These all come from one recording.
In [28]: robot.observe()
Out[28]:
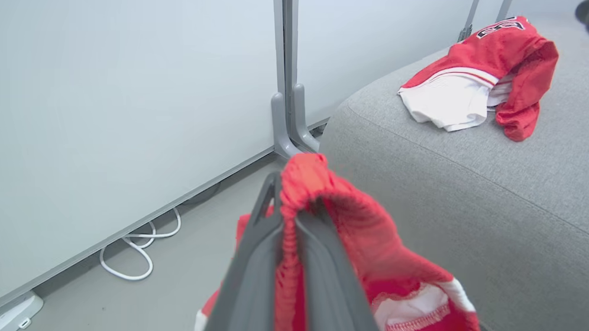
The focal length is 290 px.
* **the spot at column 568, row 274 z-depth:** 12.2 inches
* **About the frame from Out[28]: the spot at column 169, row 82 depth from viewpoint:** 21.8 inches
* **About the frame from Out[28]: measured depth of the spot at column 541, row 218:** 12.9 inches
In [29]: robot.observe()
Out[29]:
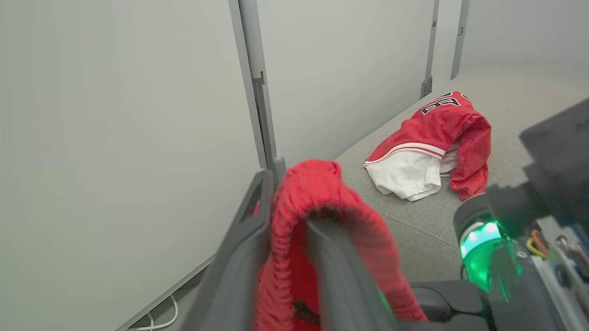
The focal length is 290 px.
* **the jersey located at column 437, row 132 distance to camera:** 18.6 inches
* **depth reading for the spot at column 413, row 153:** 19.0 inches
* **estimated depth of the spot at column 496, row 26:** 46.8 inches
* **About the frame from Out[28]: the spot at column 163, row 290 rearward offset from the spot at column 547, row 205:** 11.3 inches
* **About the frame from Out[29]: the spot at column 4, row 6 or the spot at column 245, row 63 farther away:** the spot at column 245, row 63
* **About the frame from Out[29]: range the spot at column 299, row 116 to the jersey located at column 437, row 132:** 18.5 inches
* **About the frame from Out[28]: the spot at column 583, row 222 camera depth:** 12.1 inches
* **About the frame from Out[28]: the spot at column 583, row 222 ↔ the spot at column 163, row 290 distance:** 27.7 inches
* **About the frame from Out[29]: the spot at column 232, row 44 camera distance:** 25.3 inches
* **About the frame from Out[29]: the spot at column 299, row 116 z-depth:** 34.5 inches
